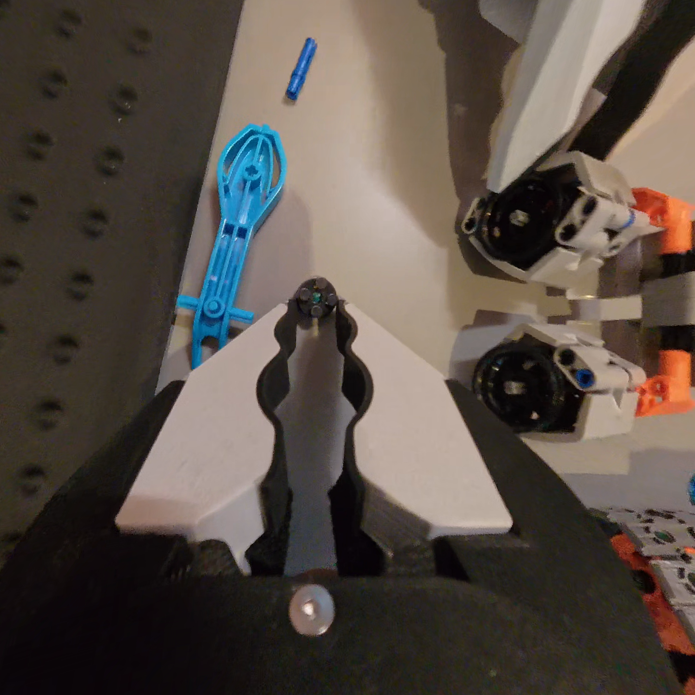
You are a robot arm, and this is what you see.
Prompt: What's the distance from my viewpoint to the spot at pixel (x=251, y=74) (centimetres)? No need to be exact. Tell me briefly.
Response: The depth is 15 centimetres.

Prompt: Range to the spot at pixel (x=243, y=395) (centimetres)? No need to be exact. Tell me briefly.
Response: About 9 centimetres.

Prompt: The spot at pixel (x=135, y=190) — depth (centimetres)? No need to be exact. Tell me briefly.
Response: I'd estimate 13 centimetres.

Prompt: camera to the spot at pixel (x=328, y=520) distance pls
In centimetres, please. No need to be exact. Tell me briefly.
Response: Close to 16 centimetres.

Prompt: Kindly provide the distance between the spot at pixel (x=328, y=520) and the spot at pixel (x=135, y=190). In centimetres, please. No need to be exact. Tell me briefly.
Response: Just about 14 centimetres.

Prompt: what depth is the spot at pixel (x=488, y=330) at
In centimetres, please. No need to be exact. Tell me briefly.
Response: Around 17 centimetres.

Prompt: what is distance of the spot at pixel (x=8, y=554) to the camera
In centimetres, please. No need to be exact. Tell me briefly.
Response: Depth: 12 centimetres.

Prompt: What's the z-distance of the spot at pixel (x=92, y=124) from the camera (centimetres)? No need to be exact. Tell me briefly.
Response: Its depth is about 12 centimetres.

